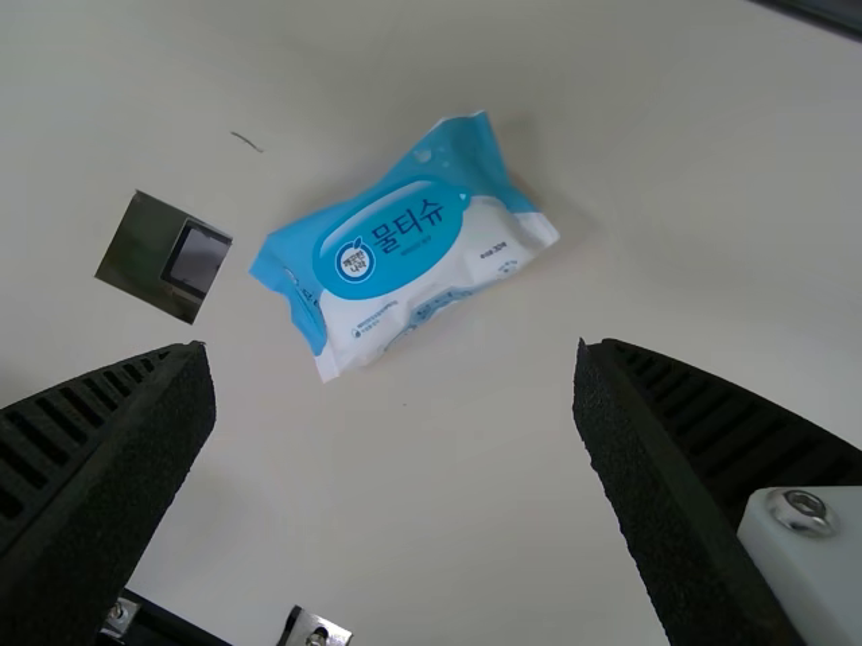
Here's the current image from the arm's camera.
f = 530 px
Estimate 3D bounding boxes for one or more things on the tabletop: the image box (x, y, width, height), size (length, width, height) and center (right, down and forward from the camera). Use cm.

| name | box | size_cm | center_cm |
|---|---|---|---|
| blue wet wipes pack | [251, 113, 308, 268] | [14.7, 8.4, 5.9] | [-1.5, -3.9, 28.6] |

